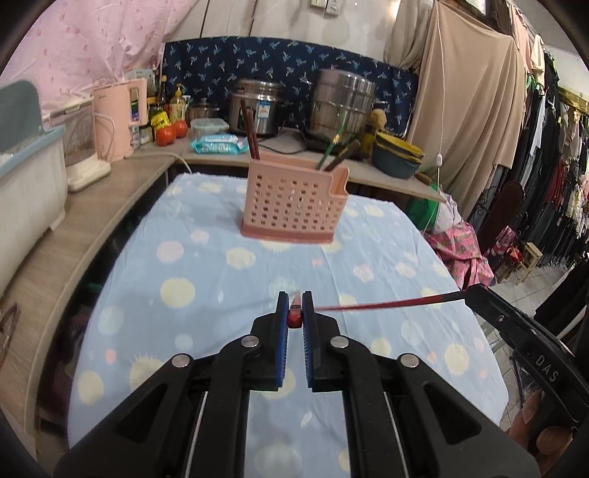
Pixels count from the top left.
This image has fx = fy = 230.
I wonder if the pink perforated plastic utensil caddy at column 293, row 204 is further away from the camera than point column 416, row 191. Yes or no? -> No
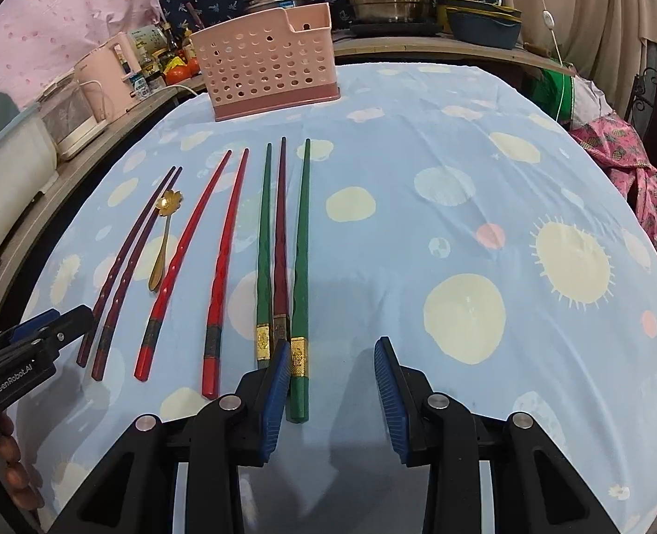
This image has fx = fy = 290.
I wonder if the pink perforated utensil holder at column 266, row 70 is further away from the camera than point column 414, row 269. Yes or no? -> Yes
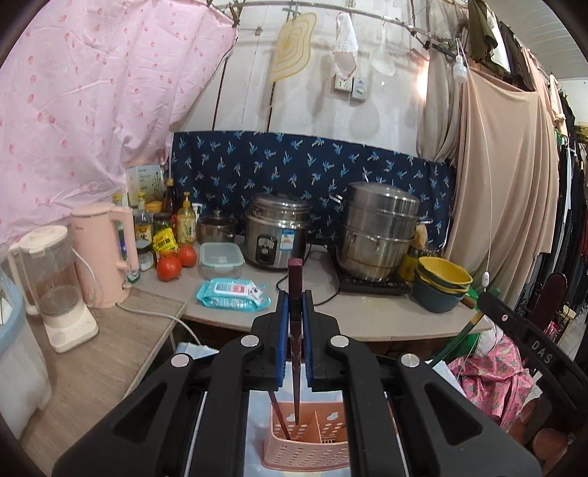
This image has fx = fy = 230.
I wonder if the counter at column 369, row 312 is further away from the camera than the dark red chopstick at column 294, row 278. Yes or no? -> Yes
